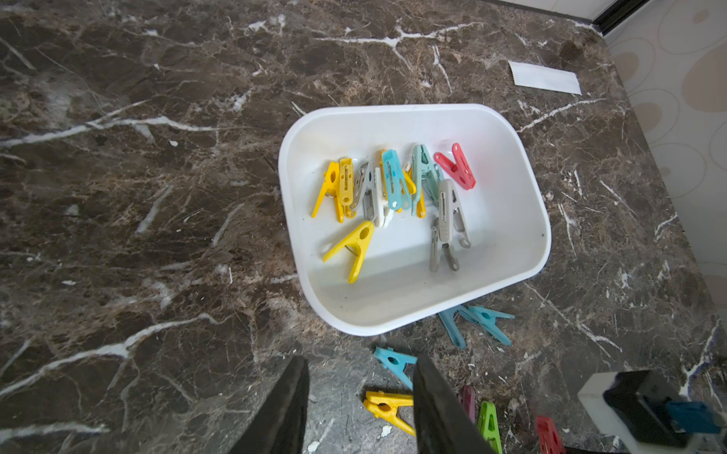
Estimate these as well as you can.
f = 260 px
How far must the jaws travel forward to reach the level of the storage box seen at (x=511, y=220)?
Along the tool axis, the storage box sits beyond the tool tip by 19.0 centimetres.
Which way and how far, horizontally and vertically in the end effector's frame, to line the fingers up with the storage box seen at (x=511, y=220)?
In the tool frame, pointing the fingers straight at the storage box seen at (x=511, y=220) calls for a shift of 16.7 centimetres to the right and 3.2 centimetres down.
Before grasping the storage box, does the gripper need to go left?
no
